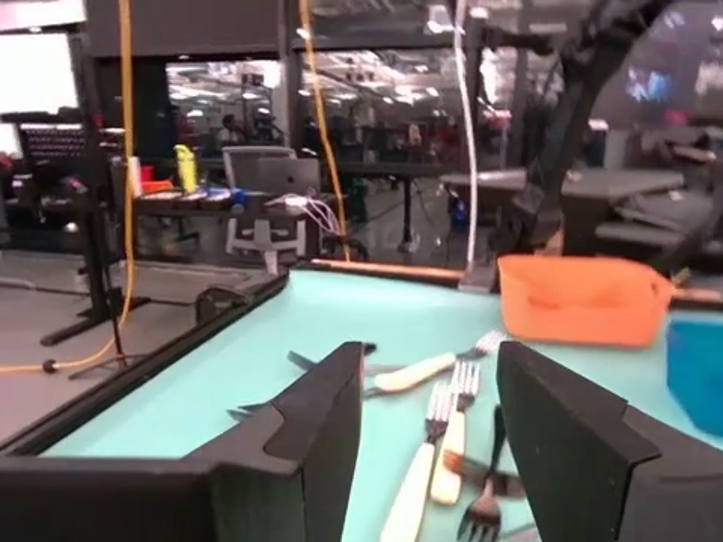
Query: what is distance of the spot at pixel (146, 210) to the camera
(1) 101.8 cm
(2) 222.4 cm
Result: 2
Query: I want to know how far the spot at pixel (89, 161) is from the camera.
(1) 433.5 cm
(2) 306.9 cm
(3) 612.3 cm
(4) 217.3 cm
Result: 4
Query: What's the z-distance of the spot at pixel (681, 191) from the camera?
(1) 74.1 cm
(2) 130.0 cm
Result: 2
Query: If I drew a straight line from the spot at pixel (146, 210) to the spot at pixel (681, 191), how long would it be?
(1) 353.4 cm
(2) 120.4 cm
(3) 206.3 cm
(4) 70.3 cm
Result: 3
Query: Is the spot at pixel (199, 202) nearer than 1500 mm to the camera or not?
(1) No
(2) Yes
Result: 1
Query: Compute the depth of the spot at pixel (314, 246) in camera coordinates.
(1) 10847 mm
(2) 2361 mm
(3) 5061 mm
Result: 2
